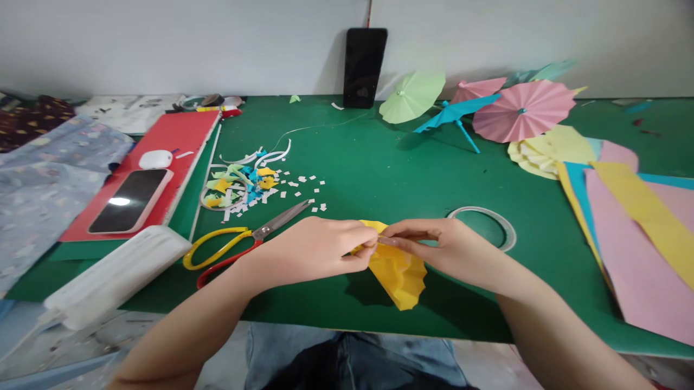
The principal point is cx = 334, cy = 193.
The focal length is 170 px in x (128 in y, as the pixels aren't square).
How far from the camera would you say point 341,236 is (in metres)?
0.141

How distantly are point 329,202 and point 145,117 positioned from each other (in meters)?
0.563

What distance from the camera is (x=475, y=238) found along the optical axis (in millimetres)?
145

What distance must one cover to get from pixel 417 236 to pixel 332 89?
507mm

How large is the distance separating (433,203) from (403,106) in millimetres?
264

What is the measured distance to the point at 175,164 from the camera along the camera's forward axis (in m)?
0.327

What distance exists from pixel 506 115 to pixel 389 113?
211mm

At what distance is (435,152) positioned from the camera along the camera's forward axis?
33.8 centimetres

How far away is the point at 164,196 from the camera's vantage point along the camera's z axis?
0.288 metres

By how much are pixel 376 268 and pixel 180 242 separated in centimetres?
26.2

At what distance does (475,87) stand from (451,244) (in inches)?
16.23

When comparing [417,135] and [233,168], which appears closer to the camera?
[233,168]

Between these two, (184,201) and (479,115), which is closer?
(184,201)

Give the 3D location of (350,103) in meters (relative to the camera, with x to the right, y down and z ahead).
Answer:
(0.038, -0.292, 0.419)

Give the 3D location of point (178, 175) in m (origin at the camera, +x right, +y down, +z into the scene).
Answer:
(-0.286, -0.043, 0.312)

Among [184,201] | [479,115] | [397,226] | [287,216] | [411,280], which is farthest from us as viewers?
[479,115]

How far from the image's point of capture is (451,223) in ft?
0.501

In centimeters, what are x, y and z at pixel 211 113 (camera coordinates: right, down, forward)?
(-30.1, -25.9, 41.6)

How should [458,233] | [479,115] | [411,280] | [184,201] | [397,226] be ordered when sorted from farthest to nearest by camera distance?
[479,115] > [184,201] > [411,280] > [397,226] > [458,233]

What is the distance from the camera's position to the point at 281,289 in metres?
0.218

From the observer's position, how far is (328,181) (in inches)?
12.29

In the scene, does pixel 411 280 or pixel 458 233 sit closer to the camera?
pixel 458 233

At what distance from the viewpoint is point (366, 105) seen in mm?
418
